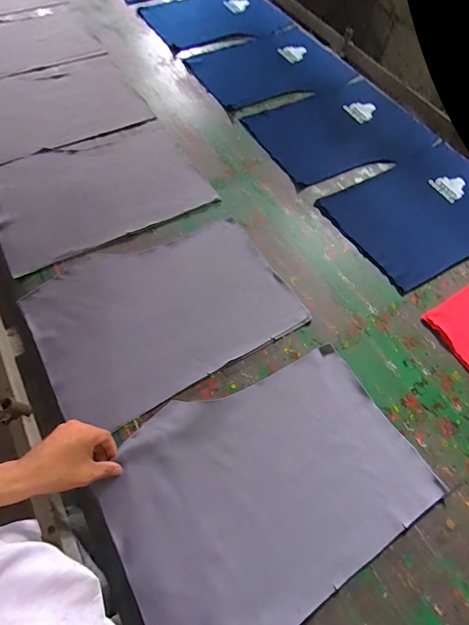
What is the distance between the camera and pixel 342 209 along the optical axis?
0.799 metres

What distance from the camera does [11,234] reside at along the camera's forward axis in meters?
0.732

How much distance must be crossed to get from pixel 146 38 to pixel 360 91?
736 millimetres

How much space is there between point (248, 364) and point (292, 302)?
6.54 inches

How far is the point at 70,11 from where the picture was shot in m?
1.151

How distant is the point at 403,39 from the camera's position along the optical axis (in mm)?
1440

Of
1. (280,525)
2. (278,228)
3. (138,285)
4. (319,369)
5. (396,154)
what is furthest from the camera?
(396,154)

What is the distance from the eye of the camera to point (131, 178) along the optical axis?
808mm

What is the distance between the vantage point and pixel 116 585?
58.7 centimetres

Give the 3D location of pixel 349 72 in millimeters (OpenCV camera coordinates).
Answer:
(367, -766, 1056)

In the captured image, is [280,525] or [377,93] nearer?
[280,525]

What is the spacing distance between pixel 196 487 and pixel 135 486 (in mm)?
96

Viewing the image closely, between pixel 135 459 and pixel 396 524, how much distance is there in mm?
424

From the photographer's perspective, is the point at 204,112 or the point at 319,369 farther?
the point at 204,112

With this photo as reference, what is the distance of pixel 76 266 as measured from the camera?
2.298ft

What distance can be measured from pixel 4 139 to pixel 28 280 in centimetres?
43.2

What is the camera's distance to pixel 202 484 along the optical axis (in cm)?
53.9

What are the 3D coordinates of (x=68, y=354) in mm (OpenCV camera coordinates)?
(-306, 76, 608)

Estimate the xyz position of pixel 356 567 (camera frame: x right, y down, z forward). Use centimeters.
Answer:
(18.0, 37.6, 48.7)

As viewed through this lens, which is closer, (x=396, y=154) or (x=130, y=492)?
(x=130, y=492)

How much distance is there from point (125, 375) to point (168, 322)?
5.01 inches

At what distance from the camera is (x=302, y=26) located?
3.879 ft

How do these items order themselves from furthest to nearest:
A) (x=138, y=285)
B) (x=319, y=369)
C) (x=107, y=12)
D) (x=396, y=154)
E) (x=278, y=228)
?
1. (x=107, y=12)
2. (x=396, y=154)
3. (x=278, y=228)
4. (x=138, y=285)
5. (x=319, y=369)
